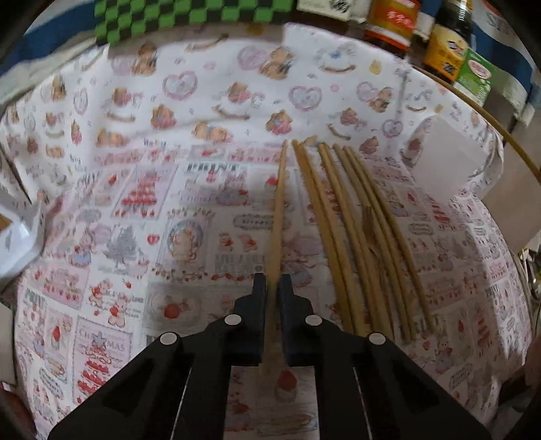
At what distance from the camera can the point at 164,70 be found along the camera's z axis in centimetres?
13.9

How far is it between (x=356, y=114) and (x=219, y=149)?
0.553ft

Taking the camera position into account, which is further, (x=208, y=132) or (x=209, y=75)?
(x=208, y=132)

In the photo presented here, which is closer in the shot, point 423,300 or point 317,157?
point 423,300

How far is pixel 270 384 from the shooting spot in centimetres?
9.4

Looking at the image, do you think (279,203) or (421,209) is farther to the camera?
(421,209)

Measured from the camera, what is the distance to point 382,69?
0.154 m

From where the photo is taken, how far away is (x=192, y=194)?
0.174 metres

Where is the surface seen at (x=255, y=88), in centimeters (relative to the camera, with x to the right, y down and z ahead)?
(-1.4, -13.9, 17.7)

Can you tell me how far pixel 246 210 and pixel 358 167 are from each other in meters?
0.149

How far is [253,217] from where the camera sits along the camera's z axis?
0.166 m

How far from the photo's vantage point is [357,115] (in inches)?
8.25

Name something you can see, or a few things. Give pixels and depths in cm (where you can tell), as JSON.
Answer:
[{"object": "printed cloth", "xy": [135, 210], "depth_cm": 15.6}, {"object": "single chopstick", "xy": [278, 216], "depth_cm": 16.8}, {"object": "frosted cup", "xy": [446, 158]}]

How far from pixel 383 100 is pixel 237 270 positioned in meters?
0.248

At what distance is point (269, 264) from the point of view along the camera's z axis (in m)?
0.142

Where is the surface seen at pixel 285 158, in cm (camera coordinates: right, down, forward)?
(1.8, -7.4, 22.0)

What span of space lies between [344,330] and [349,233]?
0.259 ft

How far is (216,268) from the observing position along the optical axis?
5.36 inches
